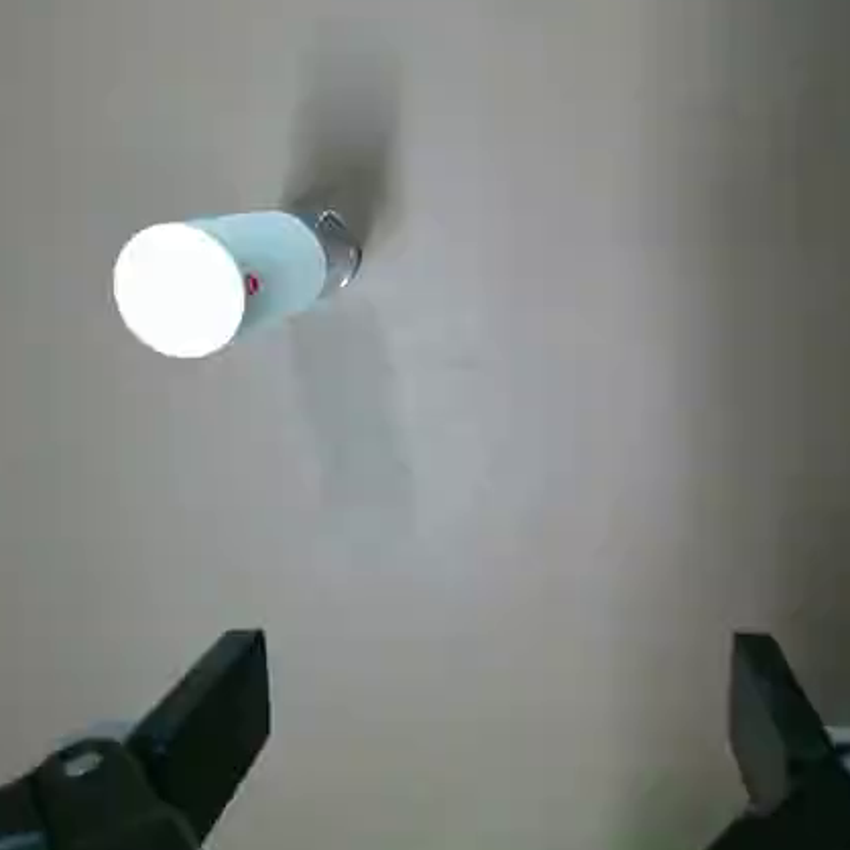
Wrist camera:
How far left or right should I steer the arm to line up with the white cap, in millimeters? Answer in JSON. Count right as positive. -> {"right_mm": -154}
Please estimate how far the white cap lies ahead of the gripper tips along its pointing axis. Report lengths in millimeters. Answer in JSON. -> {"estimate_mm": 194}
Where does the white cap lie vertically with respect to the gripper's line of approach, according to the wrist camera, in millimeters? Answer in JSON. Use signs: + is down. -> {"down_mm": -72}
